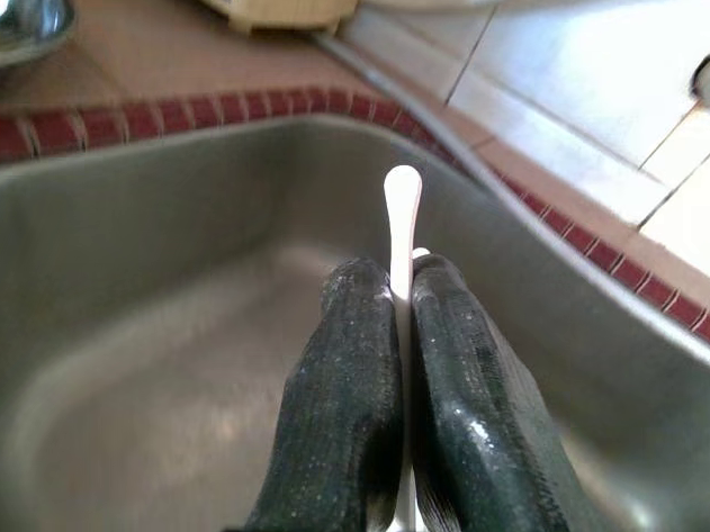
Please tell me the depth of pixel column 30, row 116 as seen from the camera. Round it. 18 centimeters from the camera.
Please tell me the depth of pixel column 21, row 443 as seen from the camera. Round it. 25 centimeters from the camera.
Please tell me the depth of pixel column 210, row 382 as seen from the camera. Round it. 31 centimeters from the camera.
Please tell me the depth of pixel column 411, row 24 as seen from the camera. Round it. 39 centimeters from the camera.
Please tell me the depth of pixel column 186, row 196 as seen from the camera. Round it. 27 centimeters from the camera.
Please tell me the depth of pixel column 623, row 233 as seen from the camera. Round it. 34 centimeters from the camera.
